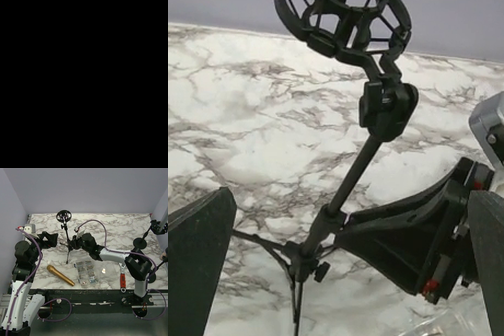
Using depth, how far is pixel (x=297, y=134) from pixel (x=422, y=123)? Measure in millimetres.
Best guess: 218 mm.

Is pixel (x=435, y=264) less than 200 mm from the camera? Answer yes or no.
no

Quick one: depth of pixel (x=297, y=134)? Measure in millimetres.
Approximately 605 mm.

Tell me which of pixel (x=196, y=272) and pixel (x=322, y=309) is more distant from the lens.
It's pixel (x=322, y=309).

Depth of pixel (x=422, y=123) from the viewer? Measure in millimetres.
I'd say 697 mm.

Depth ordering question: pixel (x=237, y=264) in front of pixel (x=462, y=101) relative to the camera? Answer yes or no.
yes

